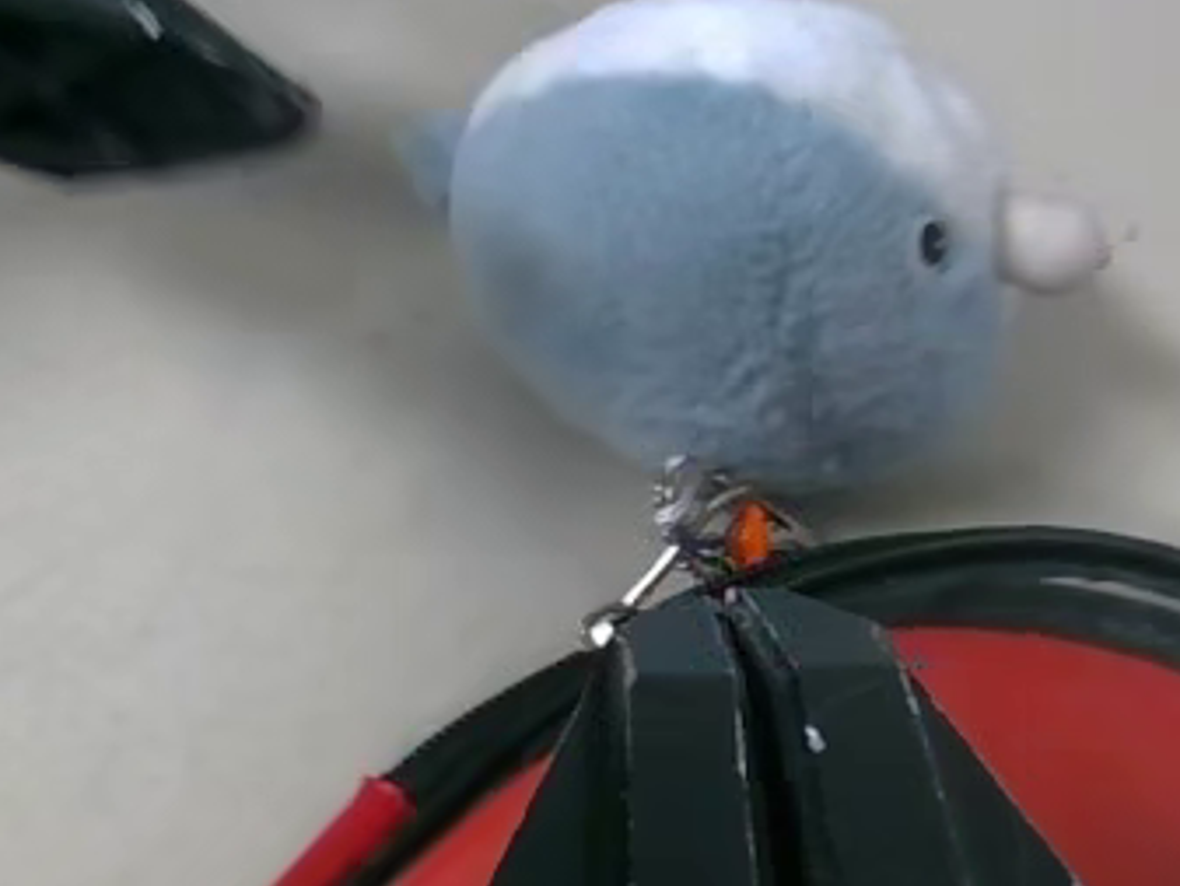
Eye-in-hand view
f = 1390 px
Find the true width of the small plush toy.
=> 3.0 inches
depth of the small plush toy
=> 6.7 inches
